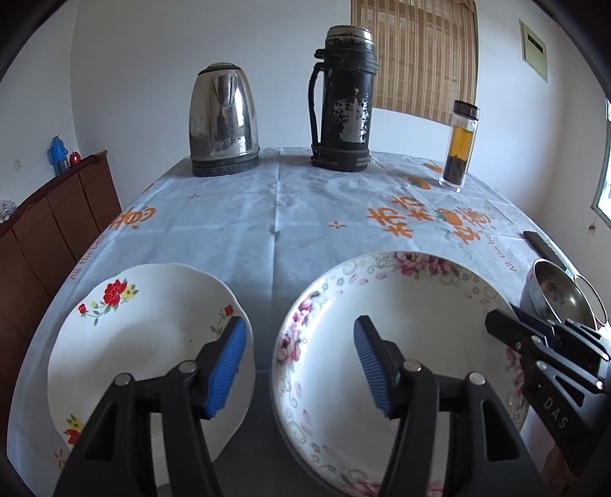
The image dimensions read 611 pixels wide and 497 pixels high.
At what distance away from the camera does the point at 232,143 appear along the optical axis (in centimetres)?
42.6

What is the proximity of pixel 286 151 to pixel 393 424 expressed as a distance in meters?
0.631

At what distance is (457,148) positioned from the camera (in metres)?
0.398

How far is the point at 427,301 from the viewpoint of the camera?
167 mm

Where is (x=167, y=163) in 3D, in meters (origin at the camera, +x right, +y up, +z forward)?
(-1.116, 0.840, 1.642)

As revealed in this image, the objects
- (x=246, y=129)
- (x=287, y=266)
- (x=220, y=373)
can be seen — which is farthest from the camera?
(x=246, y=129)

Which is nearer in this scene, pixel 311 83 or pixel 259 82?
pixel 311 83

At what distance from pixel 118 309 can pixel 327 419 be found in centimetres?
18.8

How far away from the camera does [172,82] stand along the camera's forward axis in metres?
1.196

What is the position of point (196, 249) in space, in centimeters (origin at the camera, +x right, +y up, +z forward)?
(-11.7, 1.4, 24.9)

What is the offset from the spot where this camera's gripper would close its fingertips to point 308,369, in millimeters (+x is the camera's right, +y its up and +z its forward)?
(6, -31, 2)

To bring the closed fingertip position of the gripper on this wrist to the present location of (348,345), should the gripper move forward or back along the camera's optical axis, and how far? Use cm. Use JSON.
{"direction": "forward", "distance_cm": 2.3}

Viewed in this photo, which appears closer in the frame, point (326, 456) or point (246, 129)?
point (326, 456)

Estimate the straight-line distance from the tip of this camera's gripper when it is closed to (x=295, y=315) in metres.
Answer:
0.007

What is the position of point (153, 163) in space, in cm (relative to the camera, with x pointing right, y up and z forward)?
(-127.1, 85.8, 162.8)

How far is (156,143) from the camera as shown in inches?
59.53

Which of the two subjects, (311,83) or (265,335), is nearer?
(265,335)

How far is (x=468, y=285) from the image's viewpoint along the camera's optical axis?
151 mm

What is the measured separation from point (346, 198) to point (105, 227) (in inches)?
91.00

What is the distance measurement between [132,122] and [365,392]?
228.9 centimetres

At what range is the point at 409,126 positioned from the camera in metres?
1.508

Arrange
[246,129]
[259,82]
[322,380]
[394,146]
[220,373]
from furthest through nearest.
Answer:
1. [394,146]
2. [259,82]
3. [246,129]
4. [322,380]
5. [220,373]

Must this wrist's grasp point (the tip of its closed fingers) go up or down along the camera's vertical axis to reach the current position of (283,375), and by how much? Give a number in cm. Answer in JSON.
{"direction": "down", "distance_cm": 2.5}

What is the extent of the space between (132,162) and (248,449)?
2.326m

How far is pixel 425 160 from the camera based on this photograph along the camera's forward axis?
2.161 feet

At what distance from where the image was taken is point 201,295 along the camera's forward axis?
0.170 meters

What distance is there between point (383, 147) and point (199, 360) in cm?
197.1
